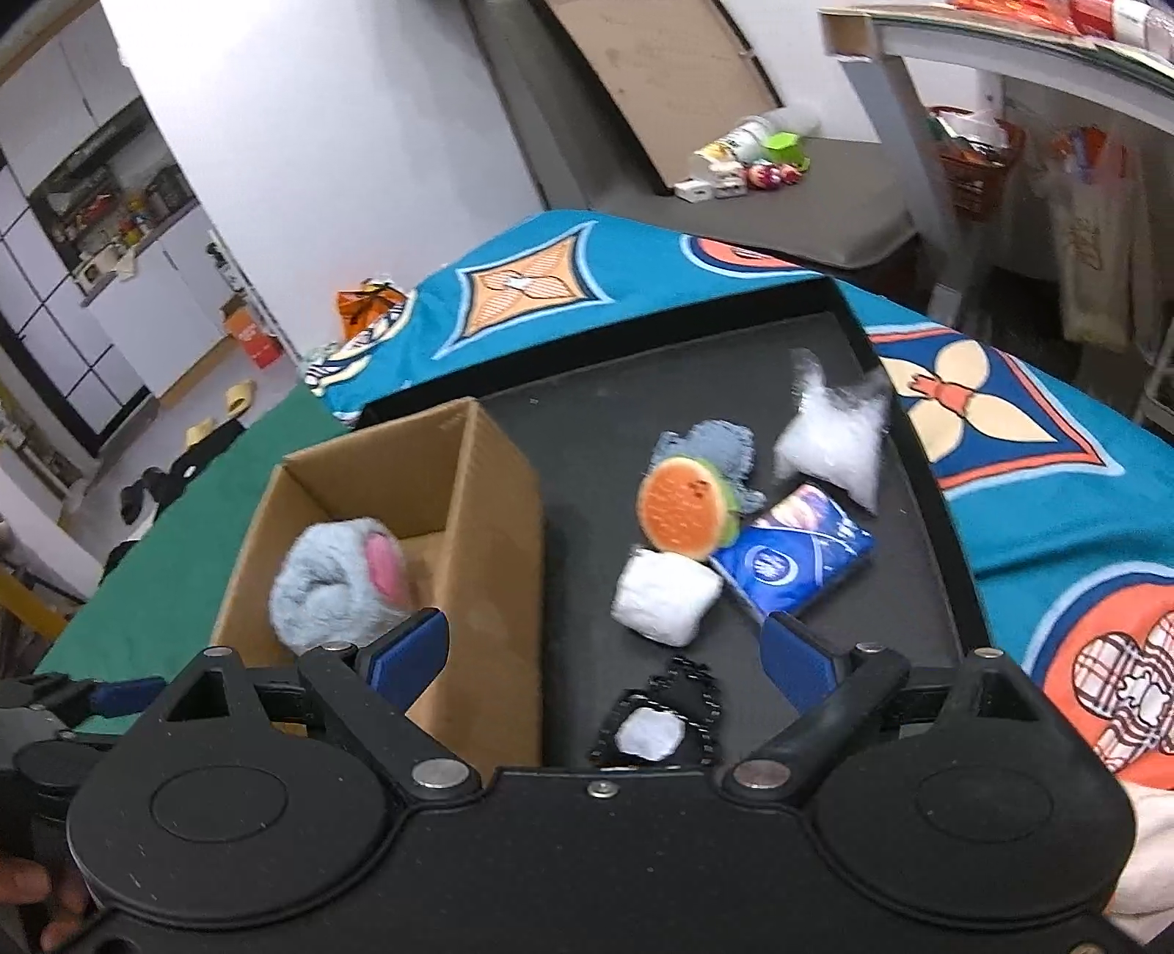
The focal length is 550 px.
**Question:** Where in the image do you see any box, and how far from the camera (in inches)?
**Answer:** (483, 514), 10 inches

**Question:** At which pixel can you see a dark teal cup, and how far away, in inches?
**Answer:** no dark teal cup visible

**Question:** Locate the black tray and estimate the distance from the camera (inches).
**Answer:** (602, 434), 15 inches

